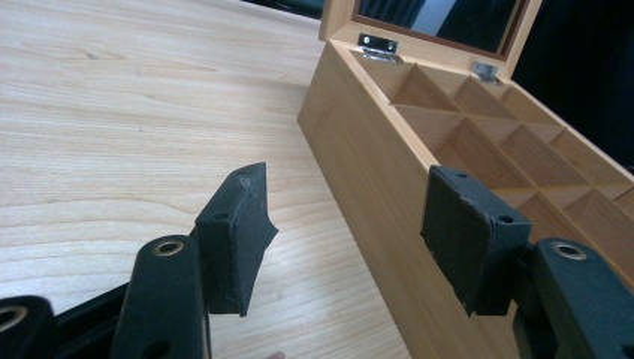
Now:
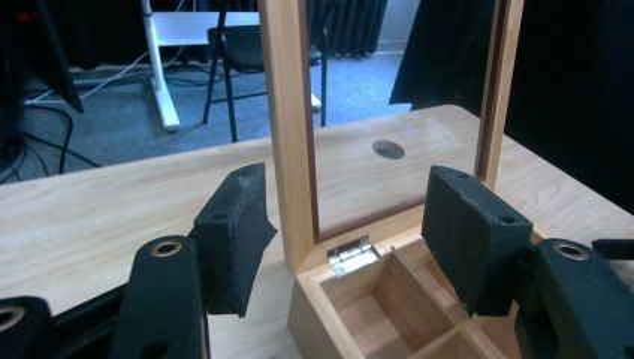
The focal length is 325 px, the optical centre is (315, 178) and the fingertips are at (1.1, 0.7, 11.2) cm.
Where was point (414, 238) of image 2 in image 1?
[436, 67]
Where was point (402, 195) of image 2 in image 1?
[434, 27]
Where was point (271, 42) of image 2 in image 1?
out of view
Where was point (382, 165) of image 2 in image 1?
out of view
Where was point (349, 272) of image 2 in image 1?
[374, 59]
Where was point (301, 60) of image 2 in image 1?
out of view
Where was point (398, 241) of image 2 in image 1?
[421, 62]
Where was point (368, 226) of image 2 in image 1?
[399, 35]
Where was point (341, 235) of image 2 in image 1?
[375, 27]
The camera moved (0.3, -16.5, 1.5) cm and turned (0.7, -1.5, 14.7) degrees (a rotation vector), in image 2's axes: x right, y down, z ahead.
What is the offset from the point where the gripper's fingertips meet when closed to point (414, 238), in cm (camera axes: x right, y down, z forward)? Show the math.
Same point in image 1: (436, 67)
Lens distortion: small
With the camera's turn undone = (436, 67) rotated by (-0.7, 1.5, -14.7) degrees = (413, 42)
Parallax in y = 42 − 238 = -196 px
Pixels from centre = 42 − 178 = -136 px
Depth = (focal length × move down − pixels from centre × move ahead) ÷ parallax = (325 × (-16.5) − (-136) × 1.5) ÷ (-196) = (-5362.5 − (-204)) ÷ (-196) = -5158.5 ÷ (-196) = 26.3 cm
Right of the camera = (x − centre x) × depth ÷ focal length = (414 − 315) × 26.3 ÷ 325 = 8.0 cm
Down from the camera = (y − centre y) × depth ÷ focal length = (238 − 178) × 26.3 ÷ 325 = 4.9 cm
Offset = (right, down, depth) − fingertips = (8.0, 4.9, 26.3) − (1.1, 0.7, 11.2) = (6.9, 4.2, 15.1) cm
Between the fingers? no
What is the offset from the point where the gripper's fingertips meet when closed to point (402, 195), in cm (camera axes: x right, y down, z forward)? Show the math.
Same point in image 1: (434, 27)
Lens distortion: small
With the camera's turn undone = (434, 27) rotated by (-0.7, 1.5, -14.7) degrees = (401, 4)
Parallax in y = 4 − 195 = -191 px
Pixels from centre = 4 − 178 = -174 px
Depth = (focal length × move down − pixels from centre × move ahead) ÷ parallax = (325 × (-16.5) − (-174) × 1.5) ÷ (-191) = (-5362.5 − (-261)) ÷ (-191) = -5101.5 ÷ (-191) = 26.7 cm
Right of the camera = (x − centre x) × depth ÷ focal length = (402 − 315) × 26.7 ÷ 325 = 7.1 cm
Down from the camera = (y − centre y) × depth ÷ focal length = (195 − 178) × 26.7 ÷ 325 = 1.4 cm
Offset = (right, down, depth) − fingertips = (7.1, 1.4, 26.7) − (1.1, 0.7, 11.2) = (6.0, 0.7, 15.5) cm
Between the fingers? no
